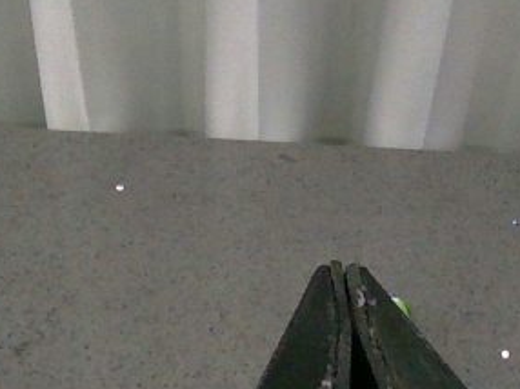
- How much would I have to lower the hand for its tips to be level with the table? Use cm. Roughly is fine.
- 26 cm
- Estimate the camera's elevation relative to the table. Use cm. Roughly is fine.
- 33 cm
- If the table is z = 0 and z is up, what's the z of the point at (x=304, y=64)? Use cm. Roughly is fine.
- 8 cm
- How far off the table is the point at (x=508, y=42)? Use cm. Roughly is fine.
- 10 cm
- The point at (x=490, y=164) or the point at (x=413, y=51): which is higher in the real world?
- the point at (x=413, y=51)
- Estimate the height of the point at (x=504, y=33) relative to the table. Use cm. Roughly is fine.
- 11 cm
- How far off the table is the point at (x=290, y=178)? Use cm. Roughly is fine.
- 0 cm
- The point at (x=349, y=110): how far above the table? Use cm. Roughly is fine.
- 3 cm
